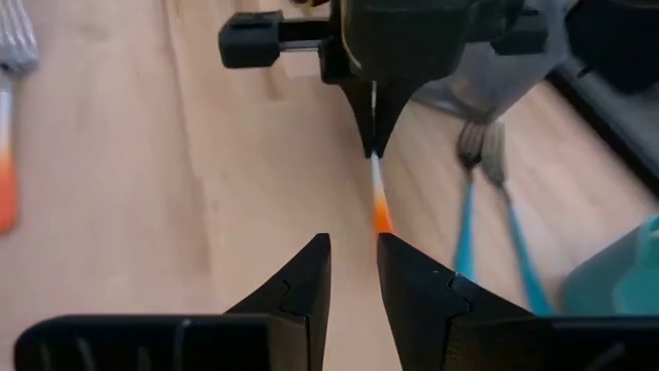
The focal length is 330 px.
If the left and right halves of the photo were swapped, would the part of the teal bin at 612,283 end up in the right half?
No
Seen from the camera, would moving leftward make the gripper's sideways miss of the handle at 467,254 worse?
Yes
